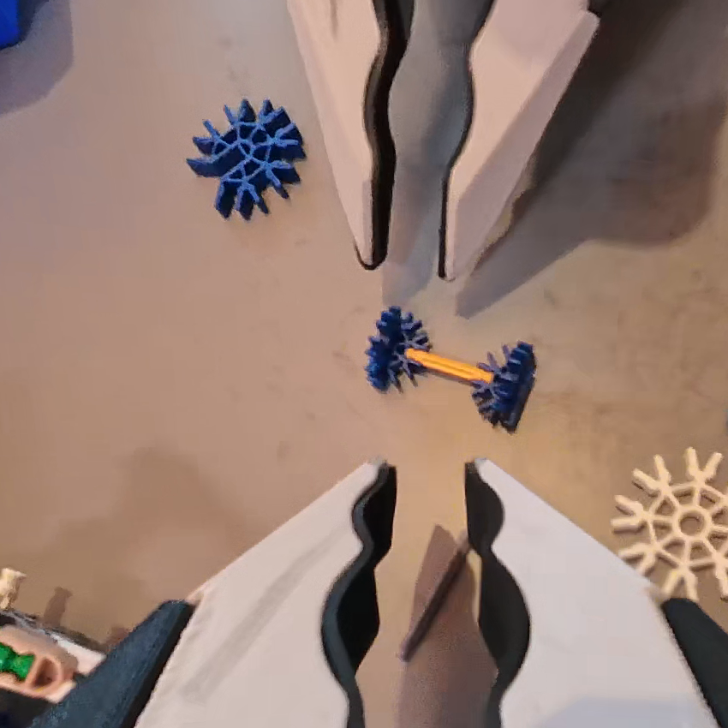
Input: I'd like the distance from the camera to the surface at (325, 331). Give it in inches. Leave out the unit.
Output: 9
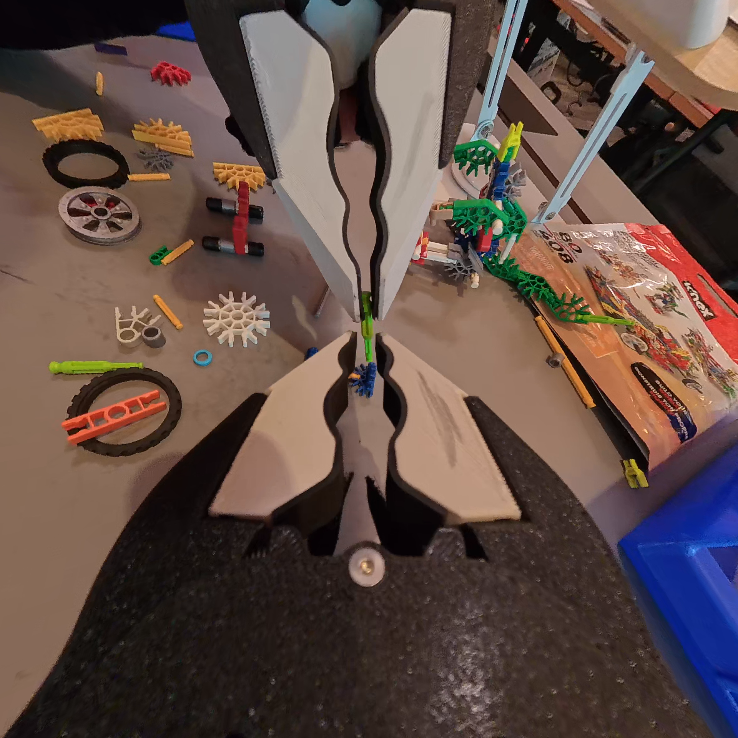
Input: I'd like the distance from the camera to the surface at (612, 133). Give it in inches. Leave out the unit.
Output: 86
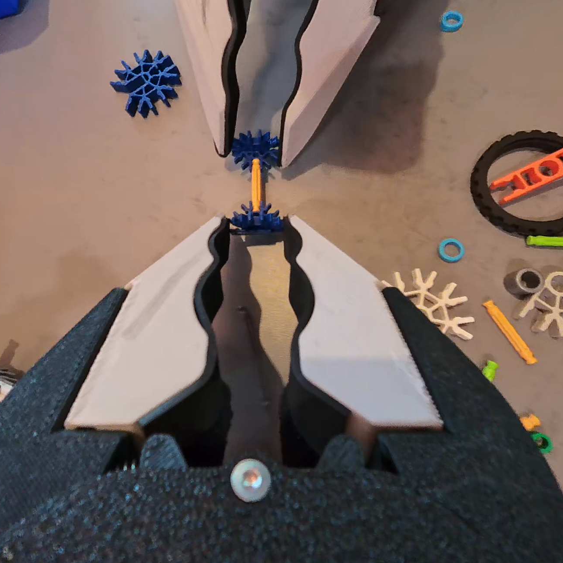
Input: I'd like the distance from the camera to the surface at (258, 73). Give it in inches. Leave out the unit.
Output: 7
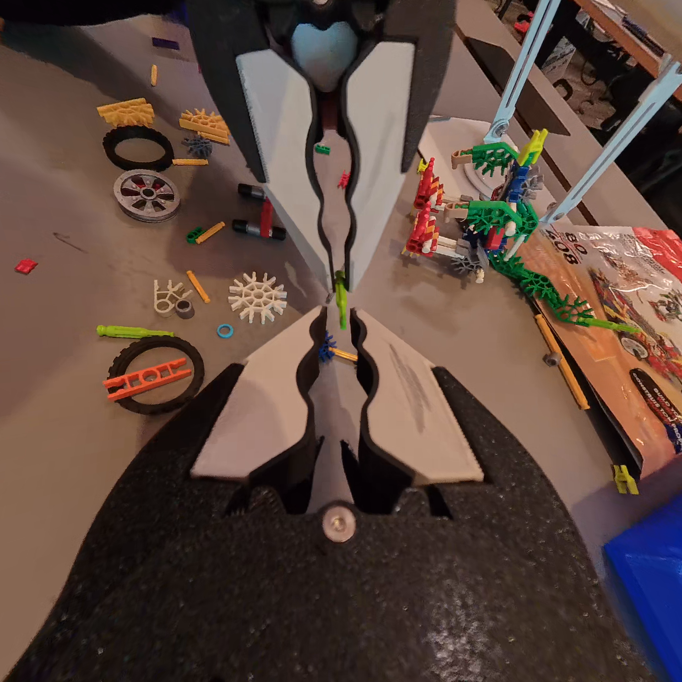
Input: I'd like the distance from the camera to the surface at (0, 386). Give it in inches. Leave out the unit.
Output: 5
